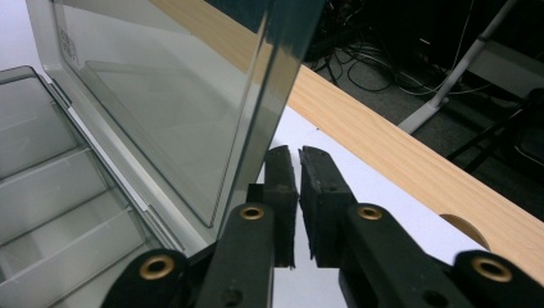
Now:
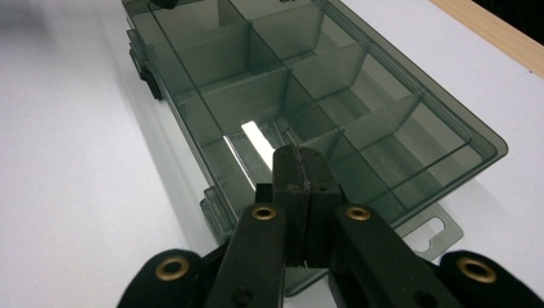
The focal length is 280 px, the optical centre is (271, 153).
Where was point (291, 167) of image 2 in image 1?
on the gripper
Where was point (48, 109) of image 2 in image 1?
out of view
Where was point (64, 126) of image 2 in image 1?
out of view
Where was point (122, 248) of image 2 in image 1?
out of view
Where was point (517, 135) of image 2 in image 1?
hidden
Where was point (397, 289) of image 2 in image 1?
on the gripper
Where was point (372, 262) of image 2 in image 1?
on the gripper
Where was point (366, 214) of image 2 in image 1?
on the gripper
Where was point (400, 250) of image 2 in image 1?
on the gripper
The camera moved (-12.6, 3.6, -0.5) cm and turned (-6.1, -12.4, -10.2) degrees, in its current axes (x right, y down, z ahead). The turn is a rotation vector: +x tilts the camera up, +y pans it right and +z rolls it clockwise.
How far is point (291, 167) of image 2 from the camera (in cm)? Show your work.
In image 1: it moves with the camera, so can't triangulate
Depth ≈ 8.9 cm
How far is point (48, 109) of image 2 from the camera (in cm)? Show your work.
In image 1: out of view, so can't triangulate
Depth ≈ 18.0 cm
